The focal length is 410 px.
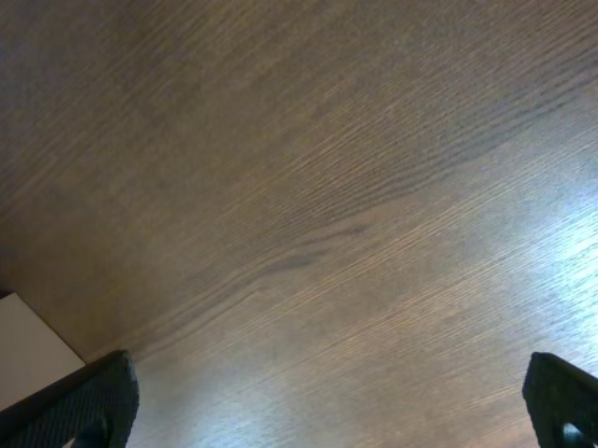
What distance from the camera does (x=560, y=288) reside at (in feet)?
0.95

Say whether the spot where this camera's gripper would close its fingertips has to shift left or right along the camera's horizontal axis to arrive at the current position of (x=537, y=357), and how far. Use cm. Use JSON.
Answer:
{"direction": "right", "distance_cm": 4.6}

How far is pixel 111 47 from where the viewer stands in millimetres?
302

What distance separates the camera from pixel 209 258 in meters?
0.34

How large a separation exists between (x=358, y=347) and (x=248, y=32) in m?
0.26

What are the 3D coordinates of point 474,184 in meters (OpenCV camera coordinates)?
(0.126, -0.028, 0.279)

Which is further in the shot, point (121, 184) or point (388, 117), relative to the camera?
point (121, 184)

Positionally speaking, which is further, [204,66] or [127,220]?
[127,220]

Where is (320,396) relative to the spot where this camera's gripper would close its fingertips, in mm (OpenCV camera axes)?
(12, 120, 266)

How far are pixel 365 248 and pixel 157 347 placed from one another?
21.4 centimetres

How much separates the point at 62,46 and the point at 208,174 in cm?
13.9

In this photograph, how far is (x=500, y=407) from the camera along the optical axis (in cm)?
32.9

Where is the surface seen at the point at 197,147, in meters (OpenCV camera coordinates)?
(-0.076, -0.058, 0.312)

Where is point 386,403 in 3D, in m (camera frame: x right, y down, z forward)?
(0.078, 0.158, 0.350)

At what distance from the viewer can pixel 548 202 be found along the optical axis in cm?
27.2

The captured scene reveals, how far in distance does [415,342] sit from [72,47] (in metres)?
0.35

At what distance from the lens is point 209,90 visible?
0.975 ft

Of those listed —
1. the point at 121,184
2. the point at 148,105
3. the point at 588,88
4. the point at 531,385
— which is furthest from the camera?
the point at 121,184

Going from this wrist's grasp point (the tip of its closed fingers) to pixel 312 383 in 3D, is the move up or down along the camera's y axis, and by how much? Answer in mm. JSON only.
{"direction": "down", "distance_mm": 107}

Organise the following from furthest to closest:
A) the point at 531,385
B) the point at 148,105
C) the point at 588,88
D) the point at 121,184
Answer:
the point at 121,184
the point at 148,105
the point at 588,88
the point at 531,385

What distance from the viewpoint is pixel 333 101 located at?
28.2 cm

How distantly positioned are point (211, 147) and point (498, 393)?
0.31 m

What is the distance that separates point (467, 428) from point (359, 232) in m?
0.20

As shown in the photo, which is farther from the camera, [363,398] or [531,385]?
[363,398]

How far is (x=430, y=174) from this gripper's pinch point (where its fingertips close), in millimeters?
219

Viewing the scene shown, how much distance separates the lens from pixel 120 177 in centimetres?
33.3

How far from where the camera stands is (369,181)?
0.29 meters
